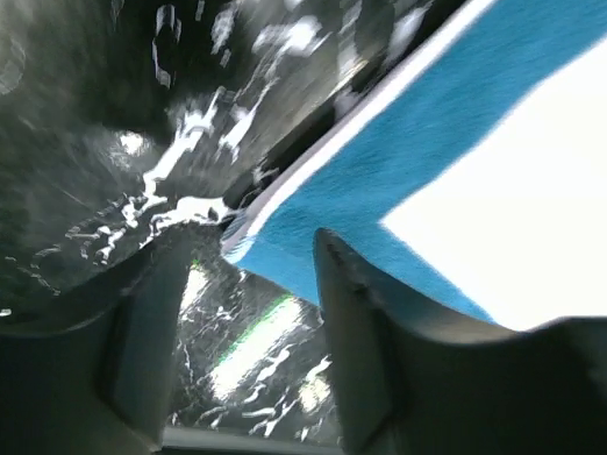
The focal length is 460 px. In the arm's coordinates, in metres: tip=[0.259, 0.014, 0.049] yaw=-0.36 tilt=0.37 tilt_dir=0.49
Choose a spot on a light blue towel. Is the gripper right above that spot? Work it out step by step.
Light blue towel: at (471, 178)
Spot straight below the gripper: (227, 172)
Offset right in the picture: about 0.111 m
Offset up in the picture: about -0.013 m
Picture right, in the arm's axes = (cos(yaw), sin(yaw)) = (cos(-0.36), sin(-0.36)) = (0.936, -0.352)
Picture up, in the arm's axes = (-sin(yaw), cos(yaw)) = (0.352, 0.936)
Move = offset right * picture right + offset up * picture up = 0.111 * (0.936, -0.352) + (-0.013) * (0.352, 0.936) = (0.099, -0.051) m
Goal = tip + move = (0.259, 0.014) + (0.099, -0.051) = (0.358, -0.037) m
Length of the move = sqrt(0.099^2 + (-0.051)^2) = 0.111 m
Lined up (within 0.02 m)? 0.111 >= 0.02, so no
